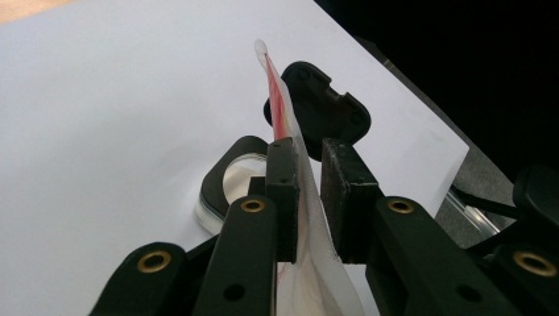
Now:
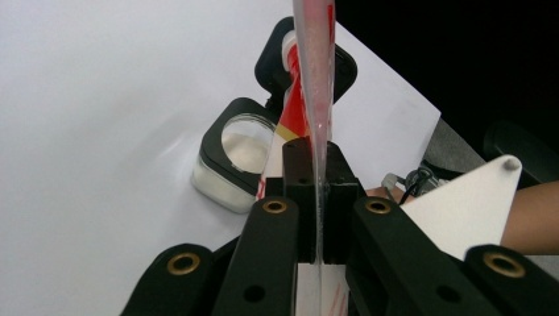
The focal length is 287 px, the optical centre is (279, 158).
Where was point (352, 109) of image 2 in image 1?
[371, 142]
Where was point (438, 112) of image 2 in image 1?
[466, 147]
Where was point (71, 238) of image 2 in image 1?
[68, 270]
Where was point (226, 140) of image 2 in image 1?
[228, 179]
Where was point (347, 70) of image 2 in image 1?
[359, 119]
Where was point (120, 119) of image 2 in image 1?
[129, 146]
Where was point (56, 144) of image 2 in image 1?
[64, 170]
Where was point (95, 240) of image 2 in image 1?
[91, 272]
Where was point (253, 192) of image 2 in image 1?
hidden
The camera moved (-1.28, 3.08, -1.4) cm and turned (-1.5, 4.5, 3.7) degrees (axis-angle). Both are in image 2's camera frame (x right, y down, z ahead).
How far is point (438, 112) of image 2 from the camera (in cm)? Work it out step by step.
Match in image 1: (466, 147)
Lens distortion: small
With the camera's turn undone = (466, 147) rotated by (1.5, -4.5, -3.7) degrees = (434, 129)
Shift in y = 129 - 112 = 17 px
Pixels from centre = 129 - 158 = -29 px
Depth = (focal length × move down - pixels from centre × move ahead) / shift = (287 × 3.08 - (-29) × (-1.4)) / 17 = (883.96 - 40.6) / 17 = 843.36 / 17 = 49.6 cm
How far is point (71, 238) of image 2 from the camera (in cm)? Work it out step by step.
Match in image 1: (68, 270)
Lens distortion: small
With the camera's turn undone = (68, 270) rotated by (1.5, -4.5, -3.7) degrees = (42, 283)
Shift in y = 283 - 238 = 45 px
Pixels from centre = 283 - 158 = 125 px
Depth = (focal length × move down - pixels from centre × move ahead) / shift = (287 × 3.08 - 125 × (-1.4)) / 45 = (883.96 - (-175)) / 45 = 1058.96 / 45 = 23.5 cm
